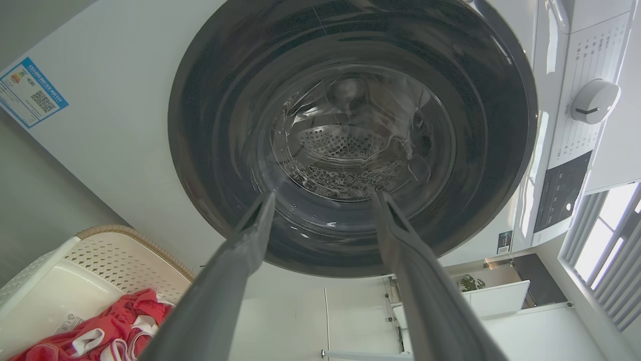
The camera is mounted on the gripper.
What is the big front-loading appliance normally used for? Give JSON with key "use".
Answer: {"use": "washing clothes"}
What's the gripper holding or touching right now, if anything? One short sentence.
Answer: The gripper isn't holding anything; there's nothing between its fingers.
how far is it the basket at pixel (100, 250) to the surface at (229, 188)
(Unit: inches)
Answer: 8.9 in.
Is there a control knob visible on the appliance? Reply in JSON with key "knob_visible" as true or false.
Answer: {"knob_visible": true}
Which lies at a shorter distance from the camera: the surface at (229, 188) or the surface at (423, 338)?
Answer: The surface at (423, 338).
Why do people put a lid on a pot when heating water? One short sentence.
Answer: A lid traps heat and steam, so the water boils faster.
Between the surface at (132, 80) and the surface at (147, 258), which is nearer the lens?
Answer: The surface at (132, 80).
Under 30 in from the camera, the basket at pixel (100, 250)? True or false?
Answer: True.
